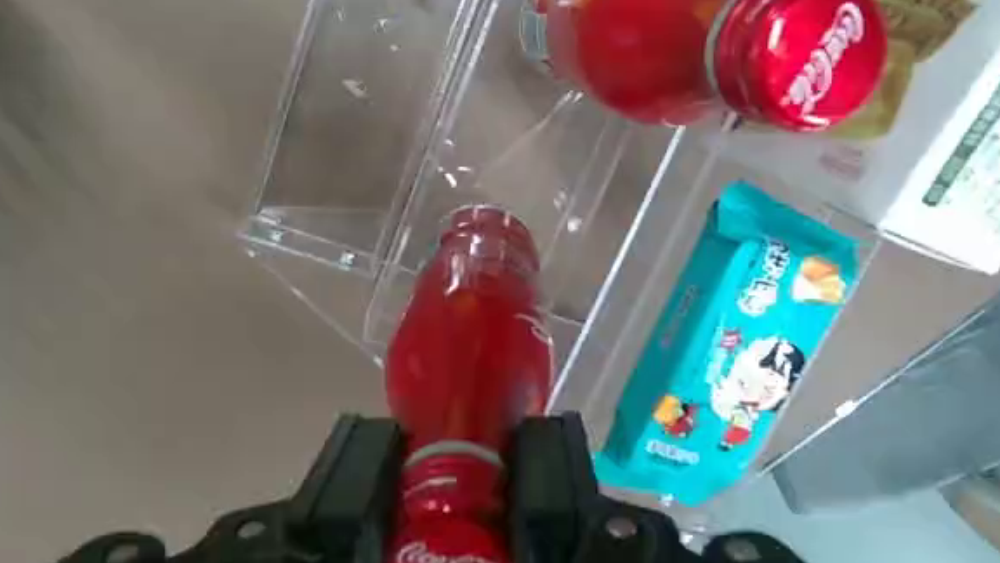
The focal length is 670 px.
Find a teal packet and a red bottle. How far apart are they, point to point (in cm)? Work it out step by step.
Teal packet: pixel (763, 289), depth ≈ 22.1 cm
Red bottle: pixel (658, 28), depth ≈ 16.3 cm
Difference across the image ≈ 8.3 cm
Depth difference = 22.1 - 16.3 = 5.8 cm
Distance = √(difference across the image² + depth difference²) = √(8.3² + 5.8²) = 10.1 cm
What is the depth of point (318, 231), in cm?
38.4
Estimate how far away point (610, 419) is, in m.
0.272
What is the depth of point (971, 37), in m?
0.145
